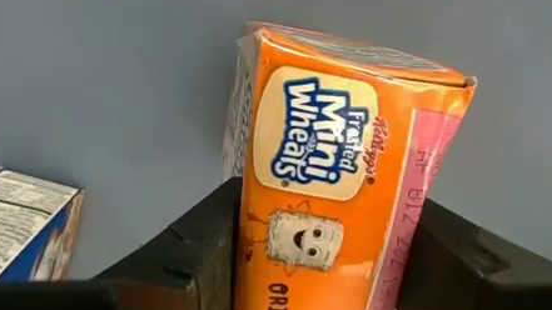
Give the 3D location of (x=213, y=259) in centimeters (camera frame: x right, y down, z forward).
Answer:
(-1.0, 1.7, 6.9)

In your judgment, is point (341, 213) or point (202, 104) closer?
point (341, 213)

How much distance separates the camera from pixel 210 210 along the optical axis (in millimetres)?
84

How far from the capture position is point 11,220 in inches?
6.36

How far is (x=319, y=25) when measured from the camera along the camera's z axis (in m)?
0.192

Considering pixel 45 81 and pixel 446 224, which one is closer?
pixel 446 224

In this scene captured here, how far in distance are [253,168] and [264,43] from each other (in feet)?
0.076

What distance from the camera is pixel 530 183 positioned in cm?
22.3

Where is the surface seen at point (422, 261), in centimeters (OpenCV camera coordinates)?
(2.8, 2.0, 7.8)

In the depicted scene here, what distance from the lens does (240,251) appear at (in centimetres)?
8.2

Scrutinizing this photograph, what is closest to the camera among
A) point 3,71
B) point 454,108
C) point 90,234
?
point 454,108

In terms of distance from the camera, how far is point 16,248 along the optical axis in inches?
5.86

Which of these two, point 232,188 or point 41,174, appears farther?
point 41,174

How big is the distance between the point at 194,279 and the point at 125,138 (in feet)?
0.518

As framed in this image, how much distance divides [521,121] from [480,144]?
0.025 metres

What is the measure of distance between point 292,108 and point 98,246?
185 mm

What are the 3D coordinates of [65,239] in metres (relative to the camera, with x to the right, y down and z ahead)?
(-0.100, 0.040, 0.197)

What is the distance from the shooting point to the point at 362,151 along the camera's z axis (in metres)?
0.075

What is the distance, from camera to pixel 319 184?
0.076 m

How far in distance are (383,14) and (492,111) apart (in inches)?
3.08

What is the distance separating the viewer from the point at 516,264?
63 mm

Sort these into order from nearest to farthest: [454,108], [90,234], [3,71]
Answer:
[454,108] → [3,71] → [90,234]

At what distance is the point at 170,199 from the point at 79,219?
1.92 inches
